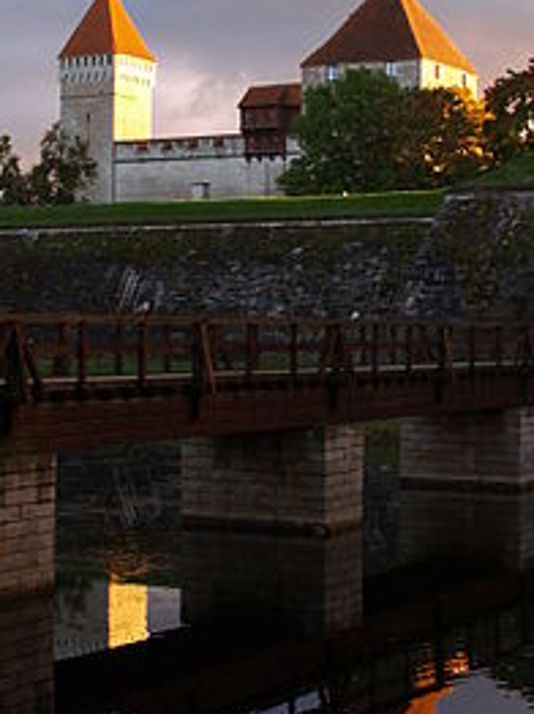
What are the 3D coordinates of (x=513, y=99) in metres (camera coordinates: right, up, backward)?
(11.04, 11.51, -66.48)

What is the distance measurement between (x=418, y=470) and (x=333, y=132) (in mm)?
47161

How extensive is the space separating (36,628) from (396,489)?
1564cm

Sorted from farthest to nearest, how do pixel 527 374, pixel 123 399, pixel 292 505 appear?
pixel 527 374, pixel 292 505, pixel 123 399

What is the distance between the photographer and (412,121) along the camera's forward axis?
70.1 meters

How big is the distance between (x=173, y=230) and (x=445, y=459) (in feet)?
92.0

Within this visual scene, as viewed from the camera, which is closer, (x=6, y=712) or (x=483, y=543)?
(x=6, y=712)

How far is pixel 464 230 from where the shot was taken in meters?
50.7

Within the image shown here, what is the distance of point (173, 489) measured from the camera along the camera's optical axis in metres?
33.4

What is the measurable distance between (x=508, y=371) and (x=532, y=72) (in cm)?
3858

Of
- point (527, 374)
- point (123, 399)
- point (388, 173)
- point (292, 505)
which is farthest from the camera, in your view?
point (388, 173)

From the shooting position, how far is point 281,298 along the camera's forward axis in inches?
2082

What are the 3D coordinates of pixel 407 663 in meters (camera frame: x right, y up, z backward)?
(1.69, -3.66, -18.37)

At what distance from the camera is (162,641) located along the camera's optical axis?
755 inches

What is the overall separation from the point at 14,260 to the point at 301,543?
37.9 m

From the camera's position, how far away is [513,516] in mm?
29085

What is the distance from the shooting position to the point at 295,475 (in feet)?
83.2

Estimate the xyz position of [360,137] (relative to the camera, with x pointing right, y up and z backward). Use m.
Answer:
(4.79, 11.16, -76.00)

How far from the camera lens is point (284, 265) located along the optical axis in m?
53.8

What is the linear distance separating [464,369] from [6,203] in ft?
169

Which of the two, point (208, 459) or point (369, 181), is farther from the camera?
point (369, 181)

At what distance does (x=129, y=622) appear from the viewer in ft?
65.9

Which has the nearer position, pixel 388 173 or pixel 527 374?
pixel 527 374
